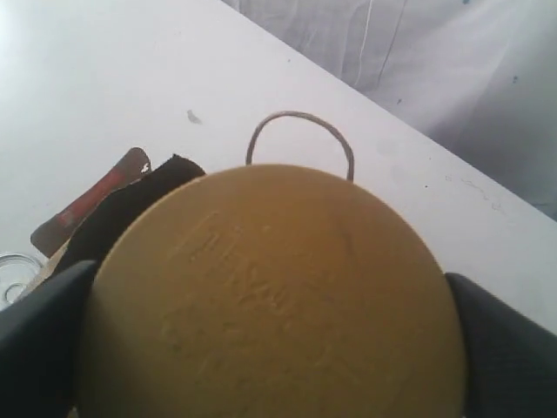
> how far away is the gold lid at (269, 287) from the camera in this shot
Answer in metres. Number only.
0.076
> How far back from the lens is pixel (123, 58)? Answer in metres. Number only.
0.619
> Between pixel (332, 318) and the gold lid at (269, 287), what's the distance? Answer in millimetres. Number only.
12
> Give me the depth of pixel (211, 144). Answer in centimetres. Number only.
58.1
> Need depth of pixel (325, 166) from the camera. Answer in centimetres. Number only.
60.0
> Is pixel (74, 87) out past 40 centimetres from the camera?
yes
